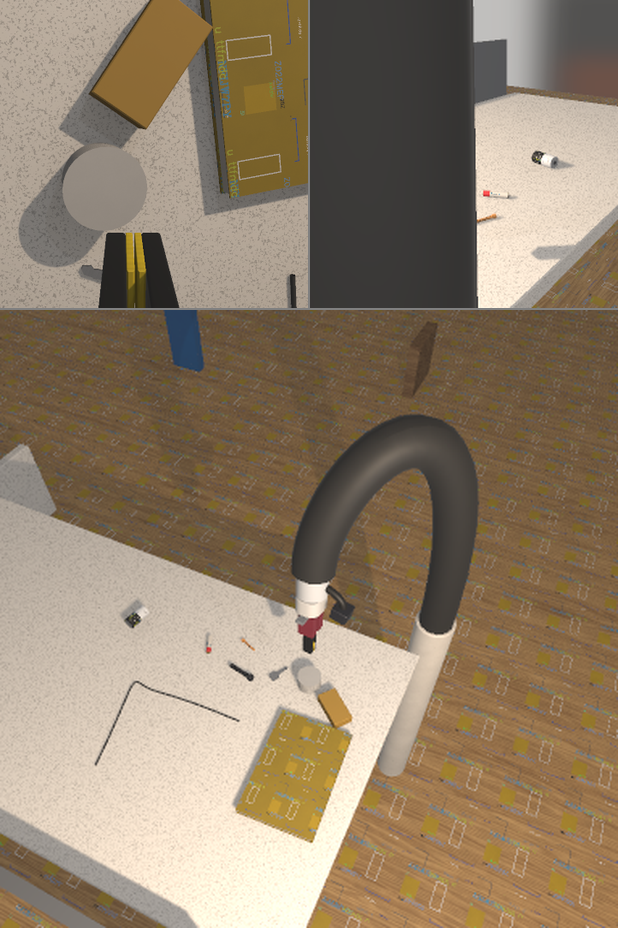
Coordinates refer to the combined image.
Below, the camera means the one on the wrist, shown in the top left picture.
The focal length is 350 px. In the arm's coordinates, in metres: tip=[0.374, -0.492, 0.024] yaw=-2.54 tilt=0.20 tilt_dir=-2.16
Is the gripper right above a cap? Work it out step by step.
Cap: at (103, 187)
Going straight down, the gripper lands at: (100, 197)
Offset right in the image ≈ 0.002 m
Offset up in the image ≈ 0.006 m
Image right, in the arm's axes = (cos(yaw), sin(yaw)) = (cos(-2.54), sin(-2.54)) = (-0.824, -0.566)
Image up, in the arm's axes = (-sin(yaw), cos(yaw)) = (0.566, -0.824)
Move = offset right × image right + offset up × image up = 0.002 × (-0.824, -0.566) + 0.006 × (0.566, -0.824) = (0.002, -0.006) m
Target = tip + move = (0.374, -0.492) + (0.002, -0.006) = (0.376, -0.498) m
Length of the move = √(0.002² + (-0.006)²) = 0.006 m
Lined up (within 0.02 m)? 0.006 < 0.02, so yes
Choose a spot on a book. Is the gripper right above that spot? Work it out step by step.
Book: at (298, 90)
Going straight down, the gripper lands at: (100, 197)
Offset right in the image ≈ 0.134 m
Offset up in the image ≈ 0.063 m
Image right, in the arm's axes = (cos(yaw), sin(yaw)) = (cos(-2.54), sin(-2.54)) = (-0.824, -0.566)
Image up, in the arm's axes = (-sin(yaw), cos(yaw)) = (0.566, -0.824)
Move = offset right × image right + offset up × image up = 0.134 × (-0.824, -0.566) + 0.063 × (0.566, -0.824) = (-0.075, -0.128) m
Target = tip + move = (0.374, -0.492) + (-0.075, -0.128) = (0.299, -0.620) m
Length of the move = √((-0.075)² + (-0.128)²) = 0.148 m
Lined up (within 0.02 m)? 0.148 ≥ 0.02, so no
